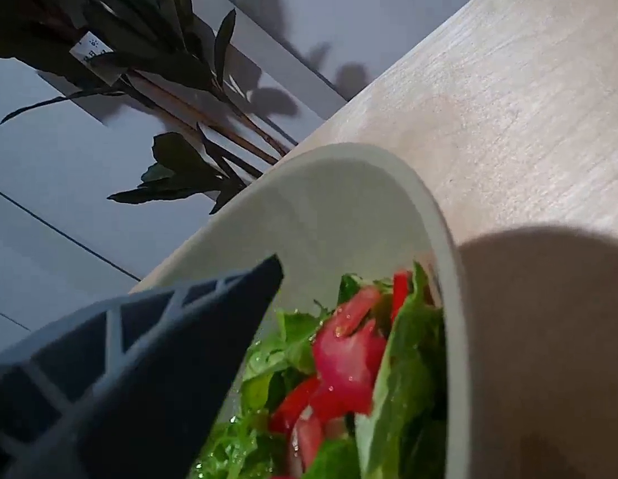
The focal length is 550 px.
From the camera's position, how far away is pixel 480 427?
8.2cm

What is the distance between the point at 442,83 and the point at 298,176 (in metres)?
0.197

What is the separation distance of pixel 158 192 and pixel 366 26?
73.0cm

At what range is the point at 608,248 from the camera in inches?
7.07

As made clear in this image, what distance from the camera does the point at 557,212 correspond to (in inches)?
8.22

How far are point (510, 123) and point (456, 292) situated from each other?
19.7 cm

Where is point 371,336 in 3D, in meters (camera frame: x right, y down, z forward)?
(0.015, 0.026, 0.147)

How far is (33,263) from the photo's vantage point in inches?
87.49

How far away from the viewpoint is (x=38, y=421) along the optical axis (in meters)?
0.078

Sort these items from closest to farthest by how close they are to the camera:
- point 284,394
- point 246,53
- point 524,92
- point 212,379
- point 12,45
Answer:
point 212,379 → point 284,394 → point 524,92 → point 12,45 → point 246,53

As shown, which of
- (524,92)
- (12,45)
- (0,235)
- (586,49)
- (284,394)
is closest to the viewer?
(284,394)

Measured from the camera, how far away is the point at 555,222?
20.7cm

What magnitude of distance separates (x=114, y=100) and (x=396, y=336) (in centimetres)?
172.8

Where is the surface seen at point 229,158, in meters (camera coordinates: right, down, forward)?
(-0.221, -0.209, 1.517)

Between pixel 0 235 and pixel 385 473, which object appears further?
pixel 0 235

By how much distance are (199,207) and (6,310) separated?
1.010 meters

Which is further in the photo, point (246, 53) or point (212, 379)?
point (246, 53)

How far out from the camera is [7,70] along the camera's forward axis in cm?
175.4

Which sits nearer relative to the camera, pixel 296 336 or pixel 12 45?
pixel 296 336

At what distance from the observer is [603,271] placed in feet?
0.582

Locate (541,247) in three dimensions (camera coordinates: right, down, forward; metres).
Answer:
(0.089, 0.006, 0.208)

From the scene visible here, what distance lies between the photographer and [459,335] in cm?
8.9

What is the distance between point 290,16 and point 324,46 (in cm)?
13.3
